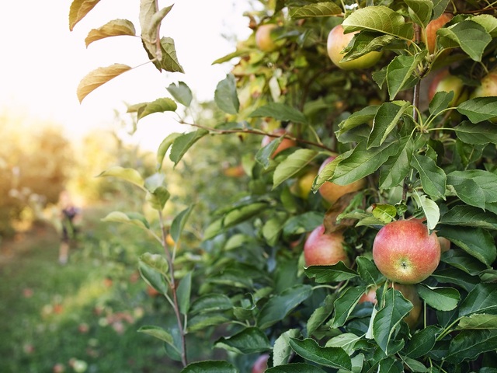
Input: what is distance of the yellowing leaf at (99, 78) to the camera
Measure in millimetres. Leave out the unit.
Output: 912
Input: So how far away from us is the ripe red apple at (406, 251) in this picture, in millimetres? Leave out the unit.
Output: 810
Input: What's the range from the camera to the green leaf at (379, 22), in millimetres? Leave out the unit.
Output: 785
